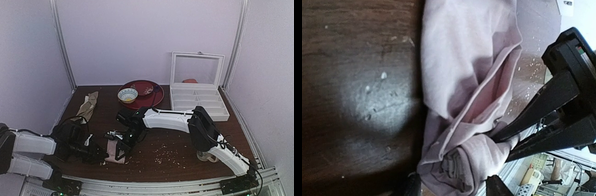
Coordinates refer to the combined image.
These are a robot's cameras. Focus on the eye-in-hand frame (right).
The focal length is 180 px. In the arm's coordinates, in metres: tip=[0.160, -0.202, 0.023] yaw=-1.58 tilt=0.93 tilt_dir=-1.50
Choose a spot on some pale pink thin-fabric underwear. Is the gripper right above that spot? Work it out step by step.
Pale pink thin-fabric underwear: pixel (463, 56)
Spot straight below the gripper: (454, 182)
Offset right in the image ≈ 0.018 m
Offset up in the image ≈ 0.068 m
Image right, in the arm's axes = (cos(yaw), sin(yaw)) = (cos(-1.58), sin(-1.58)) = (-0.009, -1.000)
Image up, in the arm's axes = (-sin(yaw), cos(yaw)) = (1.000, -0.009)
Move = offset right · image right + offset up · image up = 0.018 · (-0.009, -1.000) + 0.068 · (1.000, -0.009) = (0.068, -0.019) m
Target = tip + move = (0.160, -0.202) + (0.068, -0.019) = (0.228, -0.221) m
Length of the move = √(0.068² + (-0.019)²) = 0.071 m
Lined up (within 0.02 m)? 0.071 ≥ 0.02, so no
